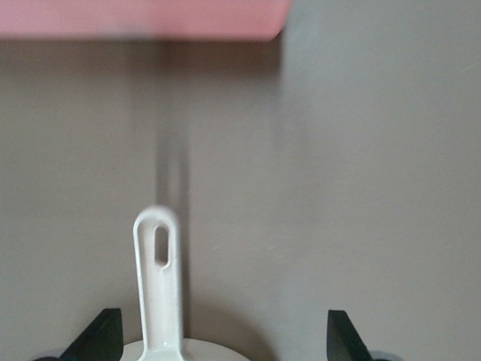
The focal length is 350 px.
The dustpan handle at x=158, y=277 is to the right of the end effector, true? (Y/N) N
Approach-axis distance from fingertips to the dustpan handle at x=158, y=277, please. around 148 mm
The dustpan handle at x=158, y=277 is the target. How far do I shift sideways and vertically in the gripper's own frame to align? 69 mm left / 22 mm down
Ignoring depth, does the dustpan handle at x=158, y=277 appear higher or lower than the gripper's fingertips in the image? higher
